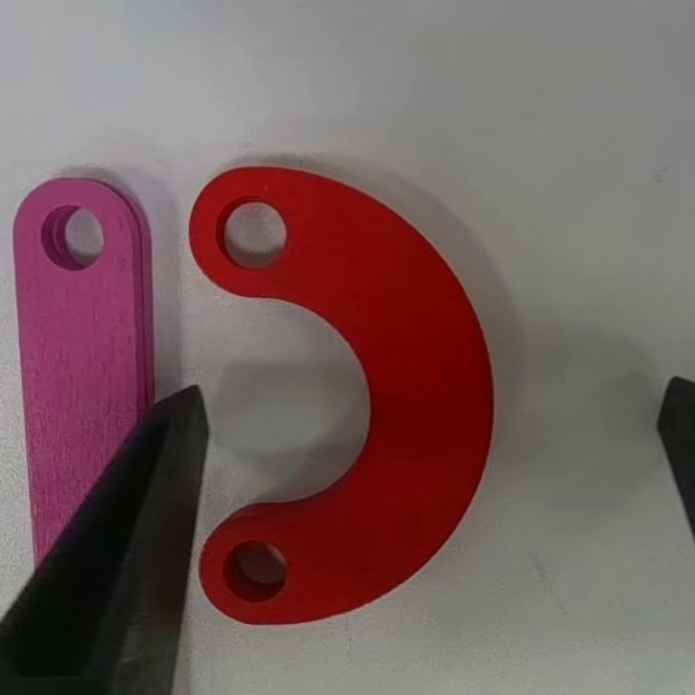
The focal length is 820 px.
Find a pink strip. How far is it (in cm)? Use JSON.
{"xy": [84, 367], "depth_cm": 11.8}
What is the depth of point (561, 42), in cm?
10.8
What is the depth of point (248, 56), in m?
0.11
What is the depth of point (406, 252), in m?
0.11
